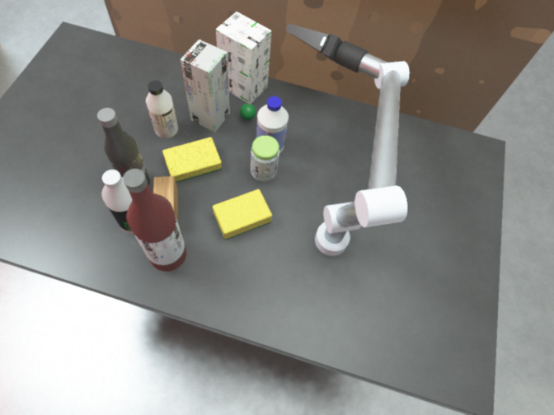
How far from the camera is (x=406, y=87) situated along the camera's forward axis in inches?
49.73

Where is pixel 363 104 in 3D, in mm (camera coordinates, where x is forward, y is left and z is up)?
(1074, -221, 264)

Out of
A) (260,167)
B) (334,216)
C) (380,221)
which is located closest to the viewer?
(380,221)

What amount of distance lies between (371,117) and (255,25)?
1.183 ft

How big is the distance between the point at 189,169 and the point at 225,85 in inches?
8.08

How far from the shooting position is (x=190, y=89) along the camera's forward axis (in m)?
0.907

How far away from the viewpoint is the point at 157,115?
91.0 centimetres

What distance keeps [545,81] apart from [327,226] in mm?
2067

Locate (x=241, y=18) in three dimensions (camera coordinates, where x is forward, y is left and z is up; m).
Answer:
(0.933, 0.079, 0.425)

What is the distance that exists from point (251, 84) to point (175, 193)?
0.328 m

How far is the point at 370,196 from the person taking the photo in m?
0.580

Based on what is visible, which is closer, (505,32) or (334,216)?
(334,216)

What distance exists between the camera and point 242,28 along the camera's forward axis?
91.9cm

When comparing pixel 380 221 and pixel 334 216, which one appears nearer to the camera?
pixel 380 221

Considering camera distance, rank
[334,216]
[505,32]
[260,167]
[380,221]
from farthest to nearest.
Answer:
[505,32], [260,167], [334,216], [380,221]

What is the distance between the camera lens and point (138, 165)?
2.736 ft

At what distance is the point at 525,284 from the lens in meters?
1.682

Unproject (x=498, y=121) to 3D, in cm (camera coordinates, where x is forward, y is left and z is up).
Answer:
(206.8, -109.1, 42.5)

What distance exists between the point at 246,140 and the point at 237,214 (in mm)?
221

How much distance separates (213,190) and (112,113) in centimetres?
28.3

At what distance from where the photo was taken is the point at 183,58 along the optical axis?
33.12 inches

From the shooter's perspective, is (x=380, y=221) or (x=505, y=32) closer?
(x=380, y=221)

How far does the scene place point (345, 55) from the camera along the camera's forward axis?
0.924 meters
